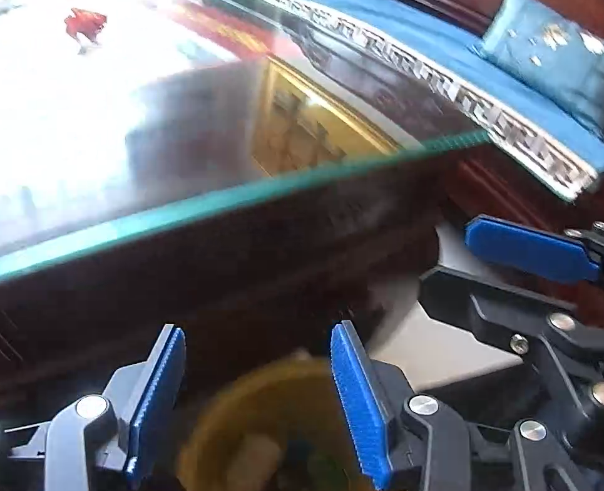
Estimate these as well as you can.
Input: If I'm looking through this camera, how far away is the spot at column 104, row 162? Use a full sentence.
Output: The distance from the camera to the spot at column 104, row 162 is 218 mm.
Input: how far is the spot at column 104, row 162 from the spot at column 2, row 23 in real life
Use a full sentence.
Output: The 3D distance between the spot at column 2, row 23 and the spot at column 104, row 162 comes to 510 mm.
Input: How far are the spot at column 464, row 79 and the spot at column 379, row 110 from each other? Use a full sentence.
Output: A string stretched from the spot at column 464, row 79 to the spot at column 379, row 110 would measure 572 mm.
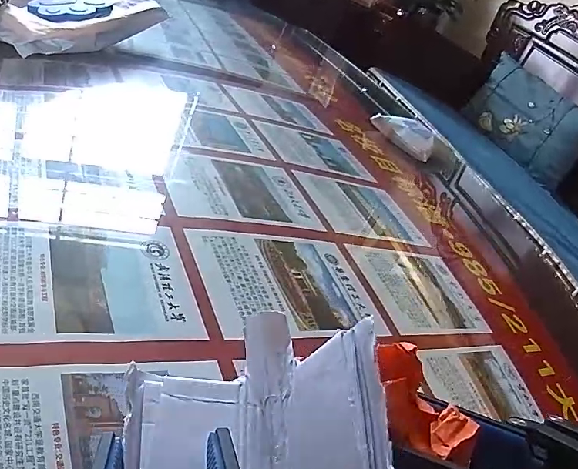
Input: If I'm looking through this camera, how far away is the spot at column 448, row 259? Use a full sentence.
Output: The distance from the camera to the spot at column 448, row 259 is 352 mm.
Input: how far is the spot at column 3, row 84 from the spot at column 383, row 148 in real life
Use a full sentence.
Output: The 3D distance between the spot at column 383, row 148 and the spot at column 3, row 84 comes to 373 mm.
Input: How far are the spot at column 0, row 102 and the spot at column 448, row 259 from each other? Use a full sentence.
Output: A string stretched from the spot at column 0, row 102 to the spot at column 448, row 259 would measure 342 mm.
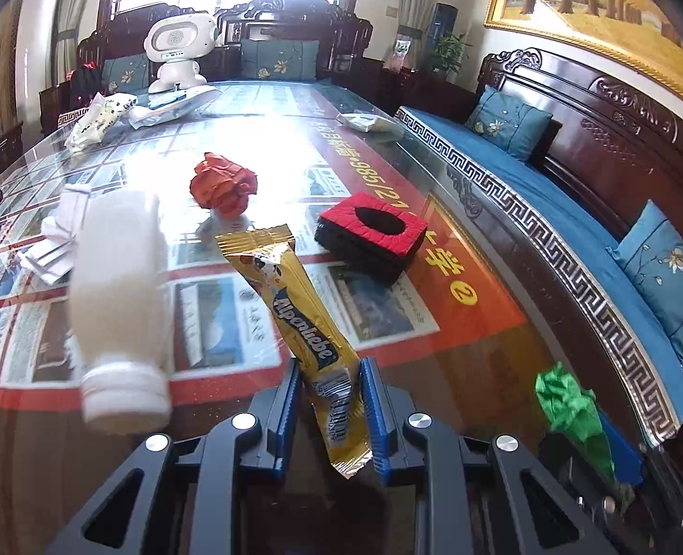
Input: If I'm looking through this camera, how far away is the spot at column 95, row 257? Use a full sentence.
Output: The distance from the camera to the spot at column 95, row 257 is 100 mm.
Input: how far is the spot at column 95, row 257 from the spot at column 144, row 405 in real life
Use a full sentence.
Output: The 3D distance between the spot at column 144, row 405 and the spot at column 95, row 257 comes to 74 mm.
Input: How far are the spot at column 498, row 421 and the spot at column 427, row 361 from each other? Use a full sentence.
Output: A string stretched from the spot at column 498, row 421 to the spot at column 427, row 361 would measure 60 mm.
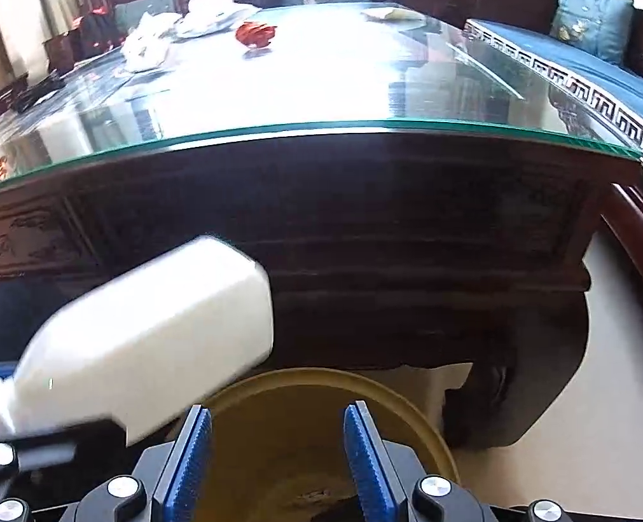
Input: If I'm looking through this camera, how far away is the spot at column 442, row 129? Use a full sentence.
Output: The distance from the camera to the spot at column 442, row 129 is 238 mm.
Input: how far is the spot at column 131, row 78 from the spot at column 317, row 442 in real life
Use a full sentence.
Output: The 3D distance between the spot at column 317, row 442 and the spot at column 131, row 78 comes to 564 mm.
Input: How far are the spot at column 269, row 420 and the spot at column 442, row 129 from each other? Use a full sentence.
Output: A string stretched from the spot at column 269, row 420 to the spot at column 442, row 129 would measure 339 mm.
